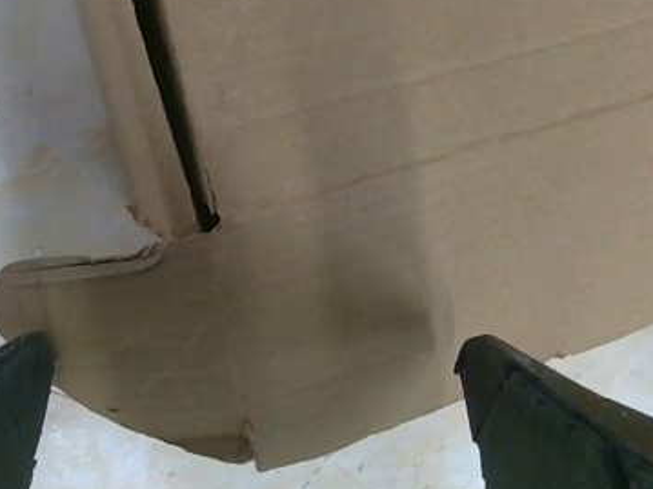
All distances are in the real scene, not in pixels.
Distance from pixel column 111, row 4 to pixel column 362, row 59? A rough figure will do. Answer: Roughly 5 cm in a straight line.
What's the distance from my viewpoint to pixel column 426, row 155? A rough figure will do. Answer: Roughly 15 cm.
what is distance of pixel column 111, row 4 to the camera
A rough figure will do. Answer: I'd say 13 cm.
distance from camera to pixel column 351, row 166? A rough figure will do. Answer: That's 14 cm.
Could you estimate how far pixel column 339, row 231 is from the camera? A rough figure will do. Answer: Its depth is about 15 cm.
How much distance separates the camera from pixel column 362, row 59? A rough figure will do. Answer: 14 cm or so.
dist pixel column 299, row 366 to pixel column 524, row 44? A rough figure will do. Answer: approx 8 cm
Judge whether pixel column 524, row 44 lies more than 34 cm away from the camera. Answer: No.
